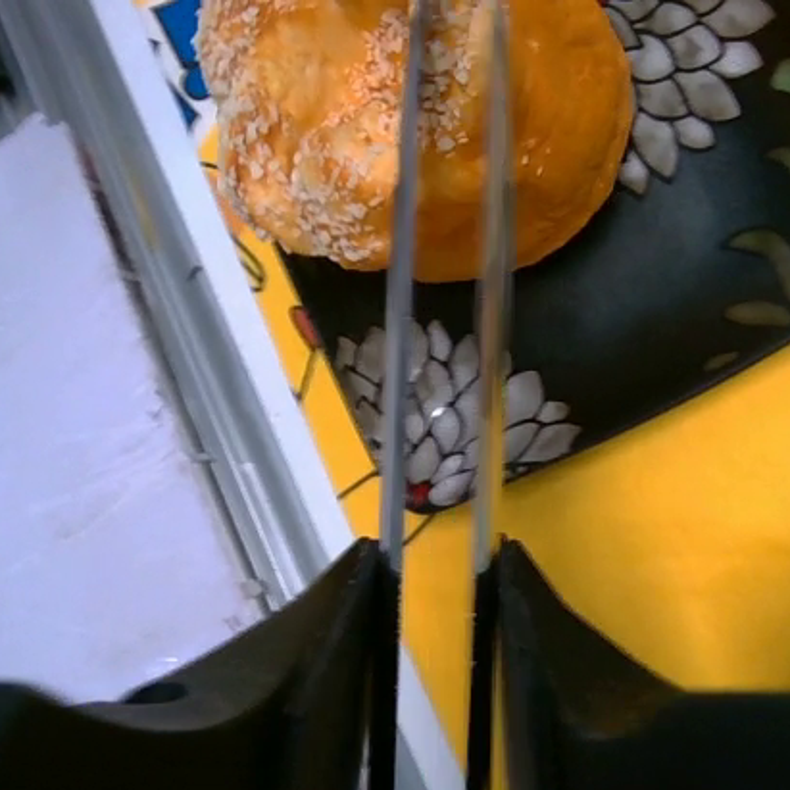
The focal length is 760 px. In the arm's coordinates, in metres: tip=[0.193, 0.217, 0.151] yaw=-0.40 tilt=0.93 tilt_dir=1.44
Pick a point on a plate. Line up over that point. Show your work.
Plate: at (760, 212)
Going straight down, the gripper lands at: (578, 517)
Offset right in the picture: about 0.062 m
Offset up in the picture: about 0.100 m
Picture right, in the arm's axes = (cos(yaw), sin(yaw)) = (cos(-0.40), sin(-0.40)) = (0.921, -0.389)
Picture up, in the arm's axes = (-sin(yaw), cos(yaw)) = (0.389, 0.921)
Move = offset right * picture right + offset up * picture up = 0.062 * (0.921, -0.389) + 0.100 * (0.389, 0.921) = (0.096, 0.068) m
Goal = tip + move = (0.193, 0.217) + (0.096, 0.068) = (0.289, 0.285) m
Distance to move = sqrt(0.096^2 + 0.068^2) = 0.118 m
Lined up to begin with (within 0.02 m)? 0.118 >= 0.02, so no
